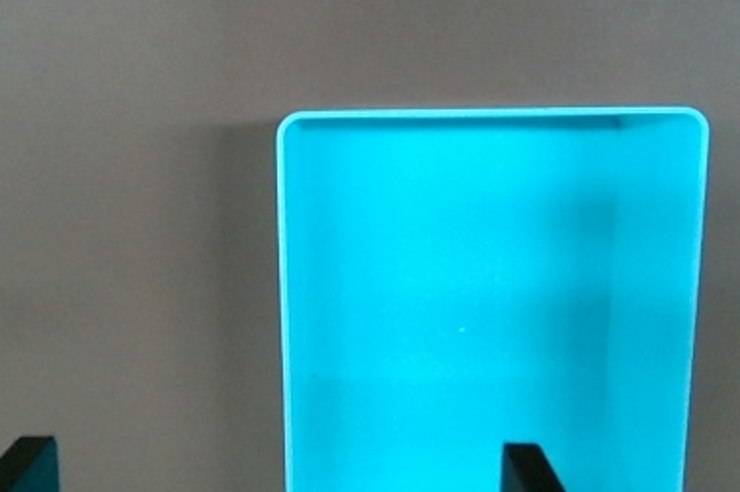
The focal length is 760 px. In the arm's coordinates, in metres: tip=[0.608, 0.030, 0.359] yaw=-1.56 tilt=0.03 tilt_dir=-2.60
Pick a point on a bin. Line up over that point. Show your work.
Bin: at (496, 366)
Spot straight below the gripper: (309, 198)
Offset right in the picture ≈ 0.133 m
Offset up in the picture ≈ -0.124 m
Picture right, in the arm's axes = (cos(yaw), sin(yaw)) = (cos(-1.56), sin(-1.56)) = (0.011, -1.000)
Picture up, in the arm's axes = (-sin(yaw), cos(yaw)) = (1.000, 0.011)
Move = offset right * picture right + offset up * picture up = 0.133 * (0.011, -1.000) + (-0.124) * (1.000, 0.011) = (-0.123, -0.134) m
Goal = tip + move = (0.608, 0.030) + (-0.123, -0.134) = (0.485, -0.104) m
Distance to move = sqrt((-0.123)^2 + (-0.134)^2) = 0.182 m
Lined up before moving (within 0.02 m)? 0.182 >= 0.02, so no
